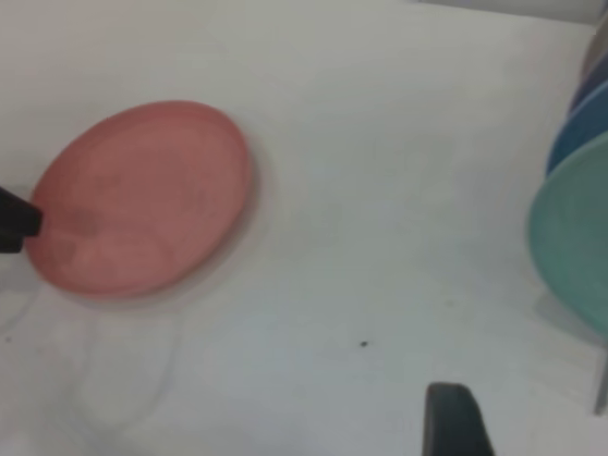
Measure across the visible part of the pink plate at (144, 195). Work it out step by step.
Physical size ~ 21.1 cm
Opposite edges: (54, 284), (224, 115)
Size in pixels = sqrt((224 - 54)**2 + (284 - 115)**2) = 240 px
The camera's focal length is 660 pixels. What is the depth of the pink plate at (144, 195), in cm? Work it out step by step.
Depth = focal length * physical size / size in pixels = 660 * 21.1 / 240 = 58.0 cm
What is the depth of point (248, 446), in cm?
44.3
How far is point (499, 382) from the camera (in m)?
0.42
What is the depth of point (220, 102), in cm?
64.1
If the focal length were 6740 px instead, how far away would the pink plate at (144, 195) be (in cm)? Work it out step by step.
Depth = focal length * physical size / size in pixels = 6740 * 21.1 / 240 = 592.6 cm
